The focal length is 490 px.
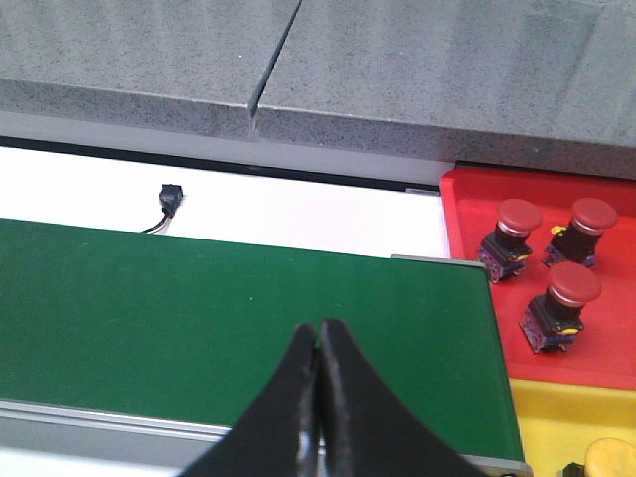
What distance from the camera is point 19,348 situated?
1.042 ft

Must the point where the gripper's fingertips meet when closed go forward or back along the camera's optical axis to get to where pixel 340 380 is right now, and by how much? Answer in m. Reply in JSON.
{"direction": "back", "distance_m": 0.031}

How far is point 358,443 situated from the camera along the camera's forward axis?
0.07 meters

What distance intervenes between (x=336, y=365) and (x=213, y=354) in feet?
0.82

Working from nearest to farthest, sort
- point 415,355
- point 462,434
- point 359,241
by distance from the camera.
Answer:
point 462,434 → point 415,355 → point 359,241

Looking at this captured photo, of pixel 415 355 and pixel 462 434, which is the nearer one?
pixel 462 434

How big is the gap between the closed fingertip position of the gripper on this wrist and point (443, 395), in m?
0.22

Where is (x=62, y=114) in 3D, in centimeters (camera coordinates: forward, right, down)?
(53.6, -27.4, -12.2)

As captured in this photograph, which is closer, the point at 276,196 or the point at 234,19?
the point at 276,196

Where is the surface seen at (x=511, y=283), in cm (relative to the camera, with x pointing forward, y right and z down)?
(46.6, 18.6, 5.4)

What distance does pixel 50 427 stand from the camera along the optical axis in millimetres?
307

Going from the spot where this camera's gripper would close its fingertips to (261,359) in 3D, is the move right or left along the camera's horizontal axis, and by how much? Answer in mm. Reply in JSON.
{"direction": "left", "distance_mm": 38}

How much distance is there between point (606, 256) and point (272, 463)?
0.53 meters

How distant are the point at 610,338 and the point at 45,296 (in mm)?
453

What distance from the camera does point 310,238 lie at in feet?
1.65

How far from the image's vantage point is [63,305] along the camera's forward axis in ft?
1.12

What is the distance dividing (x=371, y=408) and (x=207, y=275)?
0.30 meters

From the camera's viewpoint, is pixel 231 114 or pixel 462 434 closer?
pixel 462 434

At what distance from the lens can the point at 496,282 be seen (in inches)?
18.20

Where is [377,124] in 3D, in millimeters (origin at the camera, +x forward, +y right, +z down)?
(497, 63, -104)

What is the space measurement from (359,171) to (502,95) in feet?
0.58

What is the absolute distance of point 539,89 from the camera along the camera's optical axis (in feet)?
1.82

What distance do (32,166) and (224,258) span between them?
1.061 feet

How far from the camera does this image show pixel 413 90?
0.54m

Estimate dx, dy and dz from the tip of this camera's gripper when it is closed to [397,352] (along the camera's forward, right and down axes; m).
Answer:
(0.214, 0.053, 0.052)

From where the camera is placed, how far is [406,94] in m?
0.53

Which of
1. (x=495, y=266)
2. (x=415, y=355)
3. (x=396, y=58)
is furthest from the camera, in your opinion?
(x=396, y=58)
